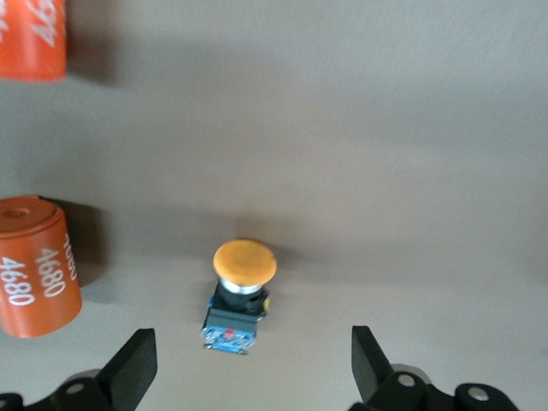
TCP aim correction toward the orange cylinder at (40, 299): Left 13.4 cm, up 0.4 cm.
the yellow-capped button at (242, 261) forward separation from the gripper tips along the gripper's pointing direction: 3.9 cm.
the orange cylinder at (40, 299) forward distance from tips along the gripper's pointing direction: 3.8 cm.
